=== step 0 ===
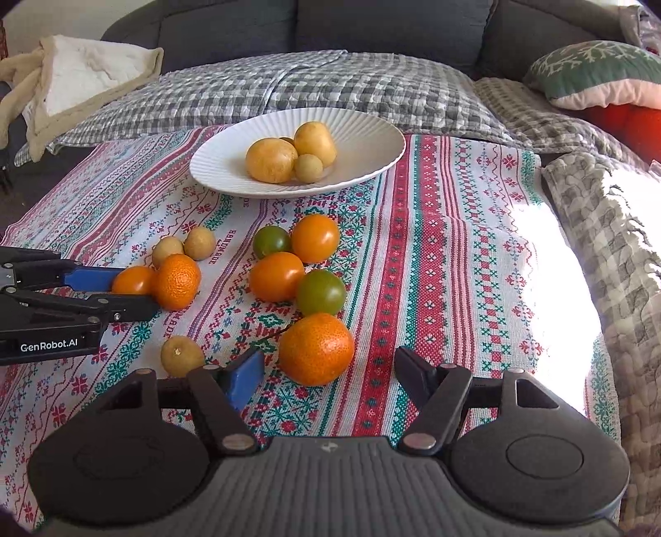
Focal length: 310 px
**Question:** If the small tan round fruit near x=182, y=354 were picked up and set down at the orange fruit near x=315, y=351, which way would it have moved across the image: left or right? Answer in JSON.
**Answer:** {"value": "right"}

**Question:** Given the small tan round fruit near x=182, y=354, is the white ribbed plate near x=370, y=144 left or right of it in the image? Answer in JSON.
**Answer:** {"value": "right"}

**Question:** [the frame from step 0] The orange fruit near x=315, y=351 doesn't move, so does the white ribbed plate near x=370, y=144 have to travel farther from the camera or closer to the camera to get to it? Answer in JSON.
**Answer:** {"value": "closer"}

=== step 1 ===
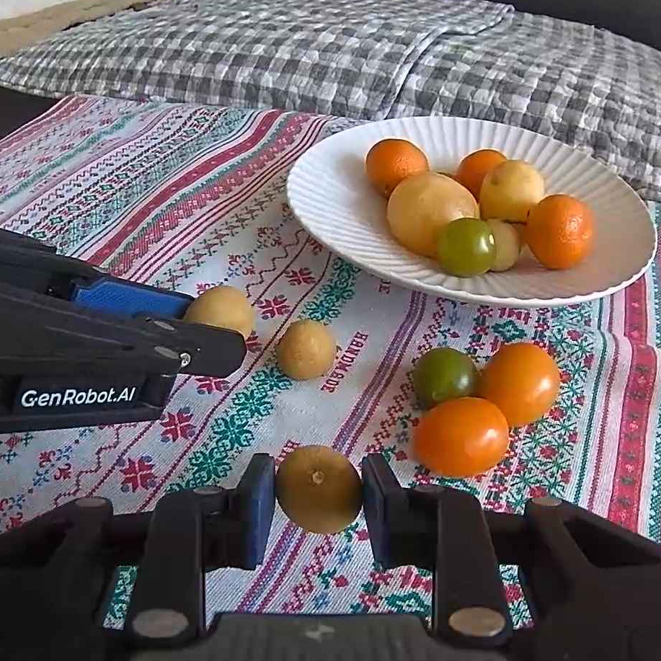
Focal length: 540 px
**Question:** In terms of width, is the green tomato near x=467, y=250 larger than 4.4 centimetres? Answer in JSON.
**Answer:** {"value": false}

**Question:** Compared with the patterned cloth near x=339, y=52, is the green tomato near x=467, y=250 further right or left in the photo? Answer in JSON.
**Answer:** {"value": "right"}

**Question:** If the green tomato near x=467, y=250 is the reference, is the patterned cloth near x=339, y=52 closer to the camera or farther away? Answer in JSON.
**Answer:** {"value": "farther"}

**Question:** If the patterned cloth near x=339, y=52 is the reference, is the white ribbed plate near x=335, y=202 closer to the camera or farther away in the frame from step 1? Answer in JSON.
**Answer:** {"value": "closer"}

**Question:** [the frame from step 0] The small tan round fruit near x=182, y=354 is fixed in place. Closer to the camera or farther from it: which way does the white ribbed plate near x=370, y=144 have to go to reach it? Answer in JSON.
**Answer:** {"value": "closer"}

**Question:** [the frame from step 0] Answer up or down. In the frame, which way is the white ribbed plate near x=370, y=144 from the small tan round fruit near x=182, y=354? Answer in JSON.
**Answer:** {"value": "up"}

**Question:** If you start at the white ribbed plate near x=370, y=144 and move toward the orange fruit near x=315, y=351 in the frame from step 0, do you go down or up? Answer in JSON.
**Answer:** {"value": "down"}

